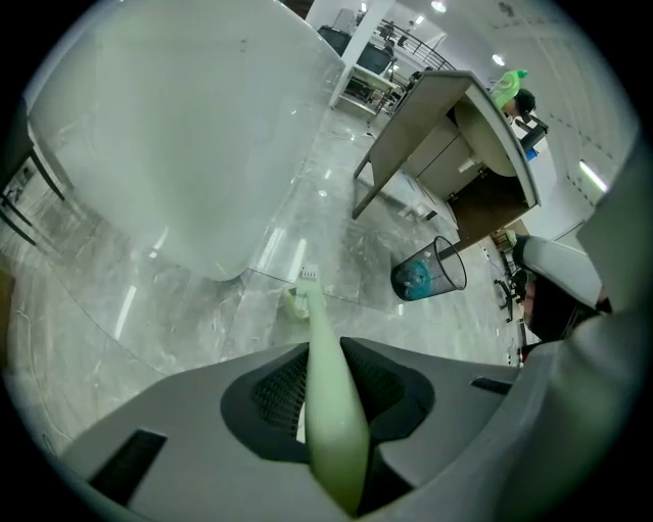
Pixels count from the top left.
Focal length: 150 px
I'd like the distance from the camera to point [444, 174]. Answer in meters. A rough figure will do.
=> 0.81 m from the camera.
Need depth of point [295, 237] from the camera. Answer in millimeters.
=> 597 mm.
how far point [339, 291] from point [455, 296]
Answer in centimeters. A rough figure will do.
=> roughly 94 cm
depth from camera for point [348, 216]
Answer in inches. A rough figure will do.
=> It's 30 in away.
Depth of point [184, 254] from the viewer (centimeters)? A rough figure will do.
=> Approximately 30 cm.
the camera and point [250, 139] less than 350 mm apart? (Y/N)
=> Y
